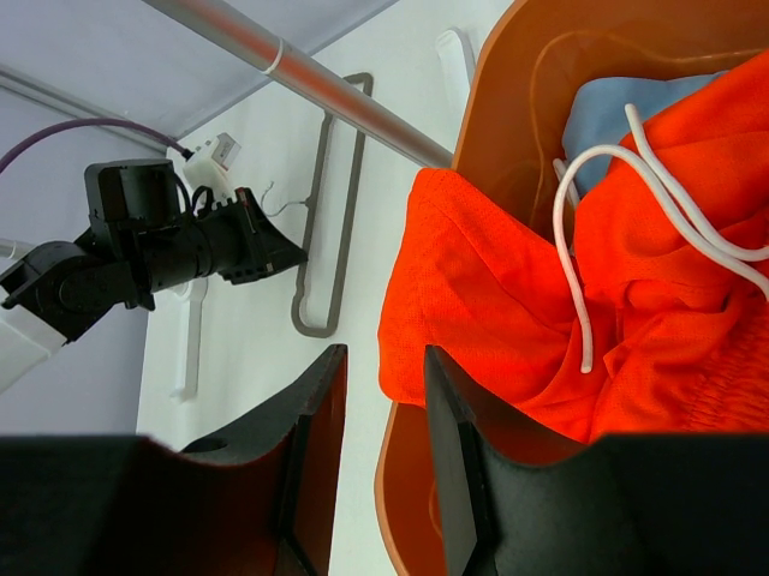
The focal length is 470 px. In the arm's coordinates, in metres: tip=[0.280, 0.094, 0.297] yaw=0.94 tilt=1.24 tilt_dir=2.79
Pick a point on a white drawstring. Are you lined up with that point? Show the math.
White drawstring: pixel (709, 243)
Going straight down, the gripper lands at: (558, 384)
Gap right in the image ~ 0.085 m
Gap up in the image ~ 0.061 m
Image right, in the arm's axes = (cos(yaw), sin(yaw)) = (cos(0.94), sin(0.94)) = (0.590, 0.808)
Image up, in the arm's axes = (-sin(yaw), cos(yaw)) = (-0.808, 0.590)
Move = gap right * image right + gap up * image up = 0.085 * (0.590, 0.808) + 0.061 * (-0.808, 0.590) = (0.001, 0.105) m
New position = tip + move = (0.280, 0.094) + (0.001, 0.105) = (0.281, 0.199) m
Distance to move = sqrt(0.001**2 + 0.105**2) = 0.105 m
Lined up (within 0.02 m)? 0.105 >= 0.02, so no
